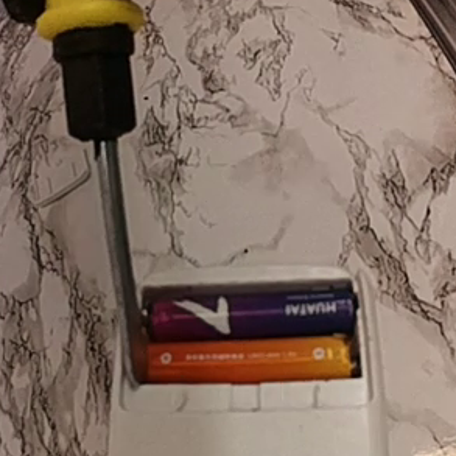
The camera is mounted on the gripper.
> The purple battery at (304,313) length? Use a full sentence.
Along its longest axis, the purple battery at (304,313) measures 43 mm.
> How long is the orange battery at (318,358) in actual size? Use a full sentence.
The span of the orange battery at (318,358) along its longest direction is 40 mm.
> Let me know the depth of the orange battery at (318,358). Use a full sentence.
The distance from the camera to the orange battery at (318,358) comes out to 101 mm.
